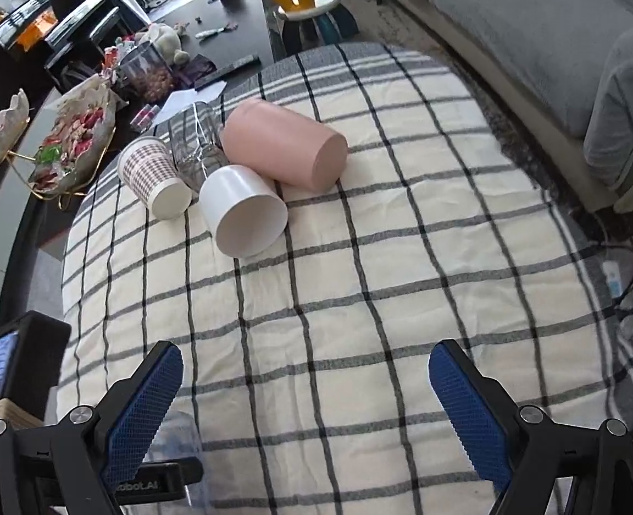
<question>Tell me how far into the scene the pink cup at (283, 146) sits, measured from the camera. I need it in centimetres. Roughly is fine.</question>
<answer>Roughly 28 cm</answer>
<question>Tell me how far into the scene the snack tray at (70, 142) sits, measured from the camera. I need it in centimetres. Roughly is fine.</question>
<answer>Roughly 58 cm</answer>
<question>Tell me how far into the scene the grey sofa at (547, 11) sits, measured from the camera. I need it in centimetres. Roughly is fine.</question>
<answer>Roughly 46 cm</answer>
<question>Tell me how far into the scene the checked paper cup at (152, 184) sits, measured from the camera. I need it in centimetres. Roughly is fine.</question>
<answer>Roughly 32 cm</answer>
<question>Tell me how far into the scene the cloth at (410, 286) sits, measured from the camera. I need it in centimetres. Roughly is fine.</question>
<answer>Roughly 25 cm</answer>
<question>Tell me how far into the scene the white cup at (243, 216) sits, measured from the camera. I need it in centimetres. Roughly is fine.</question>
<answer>Roughly 27 cm</answer>
